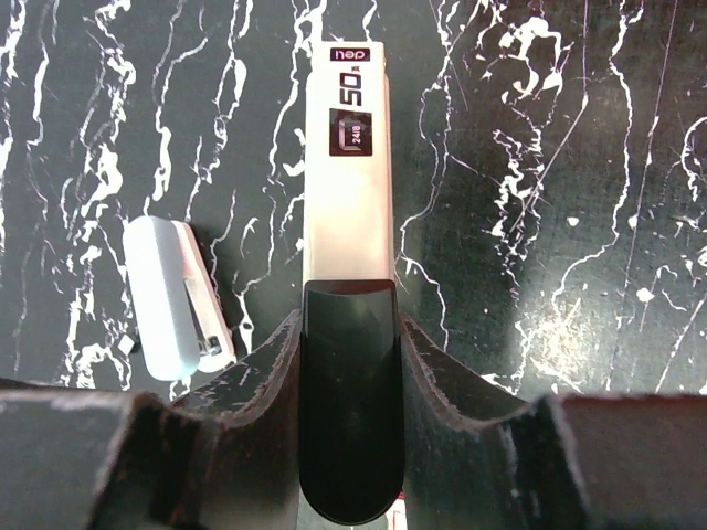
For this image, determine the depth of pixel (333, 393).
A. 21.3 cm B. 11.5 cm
B.
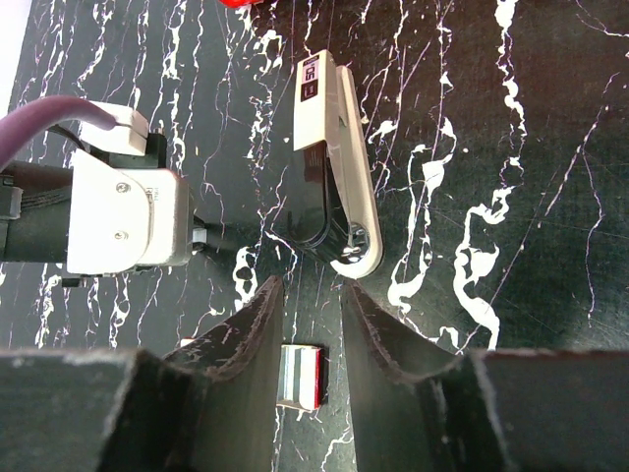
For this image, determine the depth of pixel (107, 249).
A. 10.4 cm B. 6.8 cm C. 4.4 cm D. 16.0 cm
D.
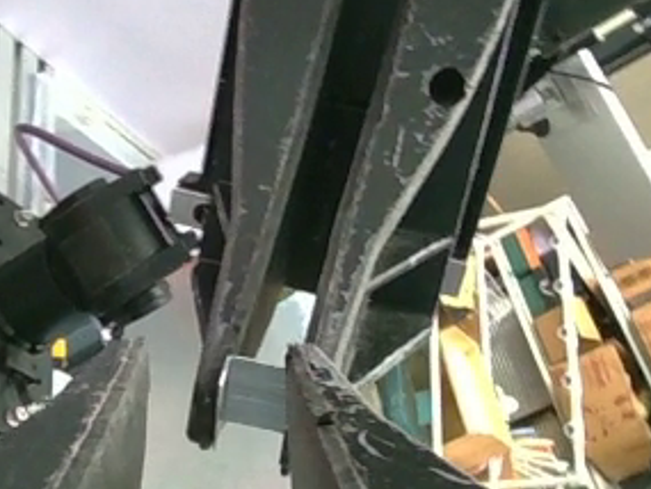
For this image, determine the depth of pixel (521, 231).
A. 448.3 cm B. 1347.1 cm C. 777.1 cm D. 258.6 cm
A.
